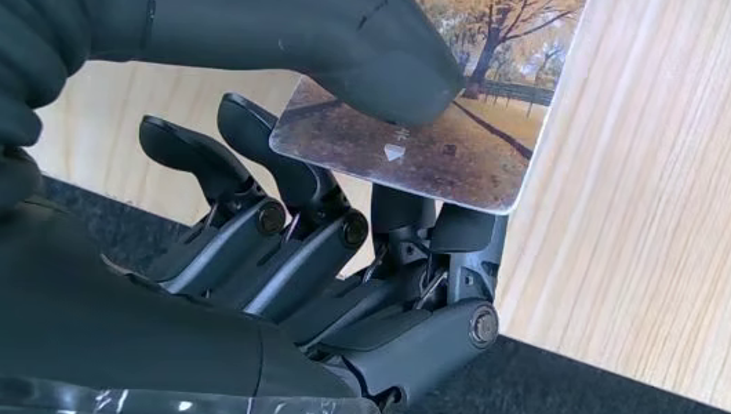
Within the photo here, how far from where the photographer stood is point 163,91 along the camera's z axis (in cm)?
23.9

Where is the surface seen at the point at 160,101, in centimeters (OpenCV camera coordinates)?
(-7.8, -4.1, 24.0)

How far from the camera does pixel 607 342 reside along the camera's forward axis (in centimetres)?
25.4

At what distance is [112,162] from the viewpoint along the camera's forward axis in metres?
0.242

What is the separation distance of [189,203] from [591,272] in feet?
0.561

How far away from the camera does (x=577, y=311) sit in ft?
0.829

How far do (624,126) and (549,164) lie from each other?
0.127 ft

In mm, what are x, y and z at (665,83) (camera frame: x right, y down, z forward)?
(134, -55, 250)

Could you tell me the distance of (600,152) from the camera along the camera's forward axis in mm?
250

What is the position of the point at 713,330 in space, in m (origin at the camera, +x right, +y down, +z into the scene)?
(0.161, 0.057, 0.257)

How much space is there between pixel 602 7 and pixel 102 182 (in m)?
0.218

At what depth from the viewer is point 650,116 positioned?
25.0 centimetres

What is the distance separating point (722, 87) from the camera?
0.252 metres

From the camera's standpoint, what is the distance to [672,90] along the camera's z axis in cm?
25.0

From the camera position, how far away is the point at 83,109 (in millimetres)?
240

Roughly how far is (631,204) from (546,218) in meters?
0.040
